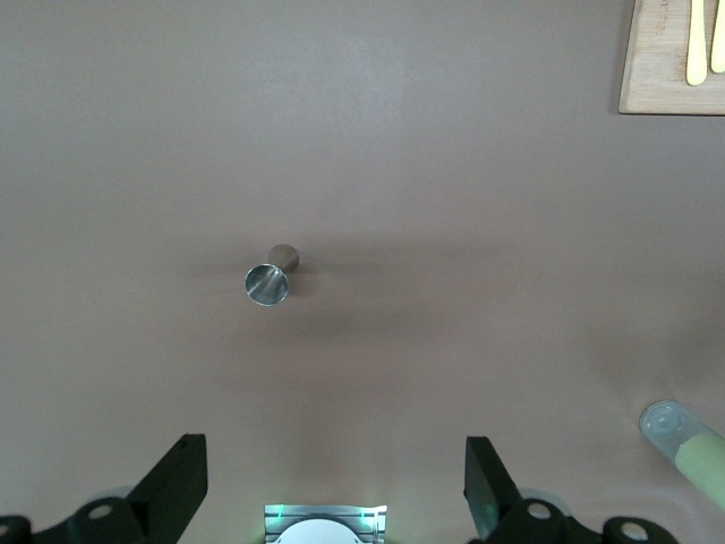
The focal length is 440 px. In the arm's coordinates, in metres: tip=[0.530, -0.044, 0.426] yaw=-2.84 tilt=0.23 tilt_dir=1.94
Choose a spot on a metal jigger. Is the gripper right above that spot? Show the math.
Metal jigger: at (267, 283)
Going straight down, the gripper lands at: (352, 223)
Offset right in the image ~ -0.092 m
Offset up in the image ~ -0.043 m
Image right, in the arm's axes = (cos(yaw), sin(yaw)) = (cos(-2.84), sin(-2.84)) = (-0.955, -0.297)
Image up, in the arm's axes = (-sin(yaw), cos(yaw)) = (0.297, -0.955)
Move = offset right * image right + offset up * image up = -0.092 * (-0.955, -0.297) + (-0.043) * (0.297, -0.955) = (0.075, 0.068) m
Goal = tip + move = (0.530, -0.044) + (0.075, 0.068) = (0.605, 0.024) m
Length of the move = sqrt(0.075**2 + 0.068**2) = 0.101 m
Lined up (within 0.02 m)? 0.101 >= 0.02, so no
